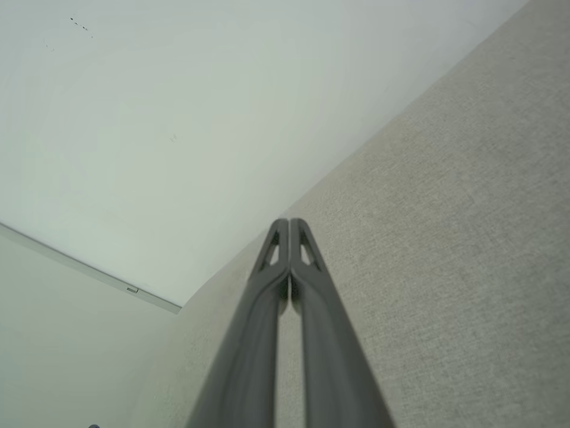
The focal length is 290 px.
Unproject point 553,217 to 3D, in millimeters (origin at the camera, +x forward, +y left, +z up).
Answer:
(168, -162, -2)

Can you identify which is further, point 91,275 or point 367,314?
point 91,275

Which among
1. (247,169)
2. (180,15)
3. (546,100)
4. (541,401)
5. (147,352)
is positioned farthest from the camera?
(147,352)

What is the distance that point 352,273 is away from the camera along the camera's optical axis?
27.5 centimetres

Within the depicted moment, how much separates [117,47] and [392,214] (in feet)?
2.006

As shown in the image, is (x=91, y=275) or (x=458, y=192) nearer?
(x=458, y=192)

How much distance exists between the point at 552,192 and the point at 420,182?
4.17 inches

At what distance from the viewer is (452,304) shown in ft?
0.620

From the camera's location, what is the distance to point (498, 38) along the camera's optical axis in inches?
12.42

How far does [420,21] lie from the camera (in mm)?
479

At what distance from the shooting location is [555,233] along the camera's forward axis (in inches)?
6.43

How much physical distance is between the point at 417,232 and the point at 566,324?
11.4 centimetres

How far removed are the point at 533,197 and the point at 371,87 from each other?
17.20 inches

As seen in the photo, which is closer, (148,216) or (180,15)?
(180,15)

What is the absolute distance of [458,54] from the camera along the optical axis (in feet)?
1.640

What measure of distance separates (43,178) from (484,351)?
101.2cm

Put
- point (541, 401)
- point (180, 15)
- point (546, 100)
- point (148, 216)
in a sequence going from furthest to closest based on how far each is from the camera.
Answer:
point (148, 216), point (180, 15), point (546, 100), point (541, 401)

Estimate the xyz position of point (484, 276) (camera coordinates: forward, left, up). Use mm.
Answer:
(182, -128, -40)

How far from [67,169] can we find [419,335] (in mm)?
890

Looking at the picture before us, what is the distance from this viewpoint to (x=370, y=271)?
0.850 ft

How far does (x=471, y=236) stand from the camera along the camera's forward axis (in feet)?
0.666

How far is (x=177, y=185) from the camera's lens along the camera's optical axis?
743 millimetres

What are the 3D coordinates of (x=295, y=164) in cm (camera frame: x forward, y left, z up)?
(67.0, -2.5, 11.5)
